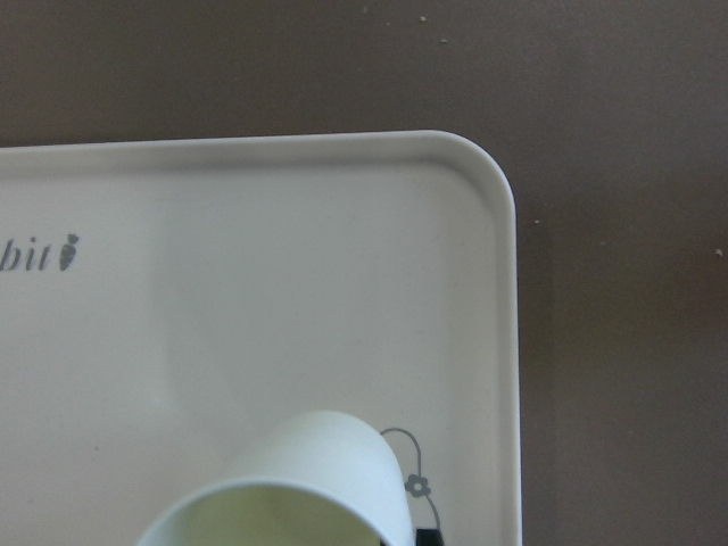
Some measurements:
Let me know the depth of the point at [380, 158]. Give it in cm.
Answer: 22.2 cm.
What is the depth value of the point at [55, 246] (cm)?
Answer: 23.9 cm.
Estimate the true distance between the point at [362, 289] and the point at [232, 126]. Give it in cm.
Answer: 9.2 cm.
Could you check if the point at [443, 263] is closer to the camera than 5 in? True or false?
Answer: False.
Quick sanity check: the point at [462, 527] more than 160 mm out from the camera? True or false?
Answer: True.
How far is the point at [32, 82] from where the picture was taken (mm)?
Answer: 241 mm.
